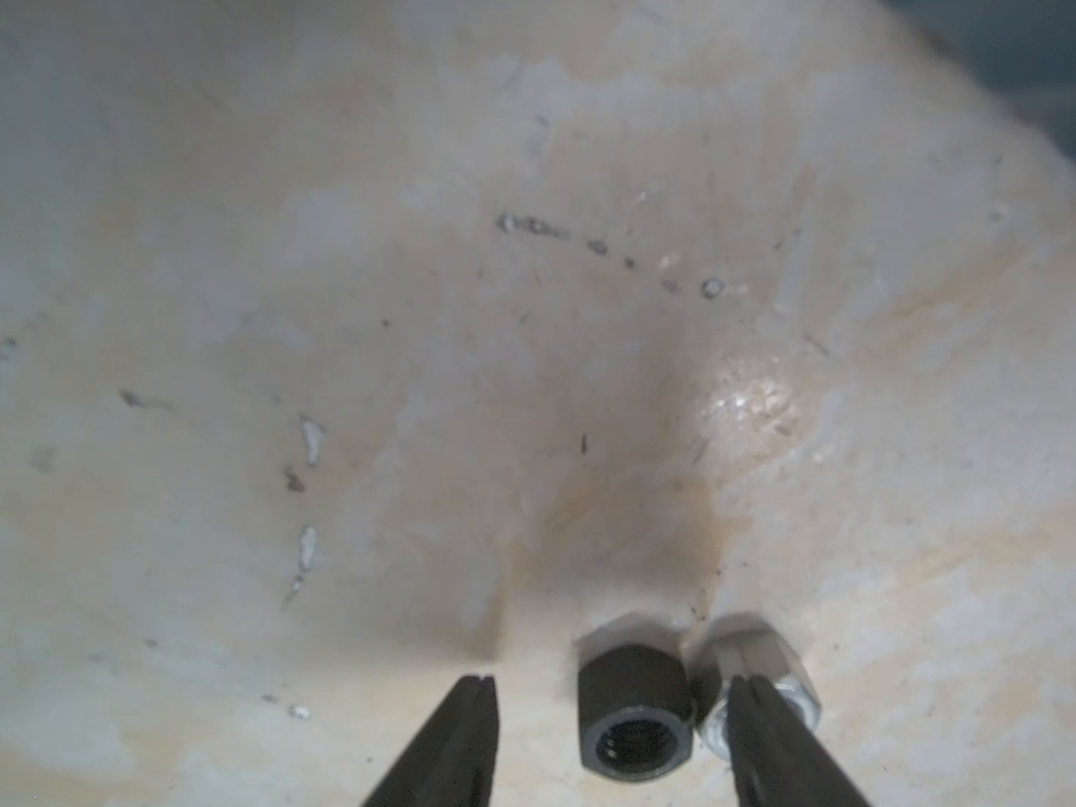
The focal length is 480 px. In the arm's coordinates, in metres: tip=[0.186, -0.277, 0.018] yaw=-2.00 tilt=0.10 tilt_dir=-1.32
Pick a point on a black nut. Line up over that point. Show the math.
Black nut: pixel (636, 722)
Going straight down, the gripper lands at: (599, 690)
Gap right in the image ≈ 0.008 m
Gap up in the image ≈ -0.010 m
Image right, in the arm's axes = (cos(yaw), sin(yaw)) = (cos(-2.00), sin(-2.00)) = (-0.416, -0.909)
Image up, in the arm's axes = (-sin(yaw), cos(yaw)) = (0.909, -0.416)
Move = gap right × image right + gap up × image up = 0.008 × (-0.416, -0.909) + (-0.010) × (0.909, -0.416) = (-0.012, -0.003) m
Target = tip + move = (0.186, -0.277) + (-0.012, -0.003) = (0.174, -0.280) m
Distance to move = √((-0.012)² + (-0.003)²) = 0.012 m
Lined up already (within 0.02 m)? 0.012 < 0.02, so yes
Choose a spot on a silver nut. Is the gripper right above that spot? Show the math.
Silver nut: pixel (768, 655)
Going straight down, the gripper lands at: (599, 690)
Gap right in the image ≈ 0.035 m
Gap up in the image ≈ 0.002 m
Image right, in the arm's axes = (cos(yaw), sin(yaw)) = (cos(-2.00), sin(-2.00)) = (-0.416, -0.909)
Image up, in the arm's axes = (-sin(yaw), cos(yaw)) = (0.909, -0.416)
Move = gap right × image right + gap up × image up = 0.035 × (-0.416, -0.909) + 0.002 × (0.909, -0.416) = (-0.013, -0.033) m
Target = tip + move = (0.186, -0.277) + (-0.013, -0.033) = (0.173, -0.310) m
Distance to move = √((-0.013)² + (-0.033)²) = 0.035 m
Lined up (within 0.02 m)? 0.035 ≥ 0.02, so no
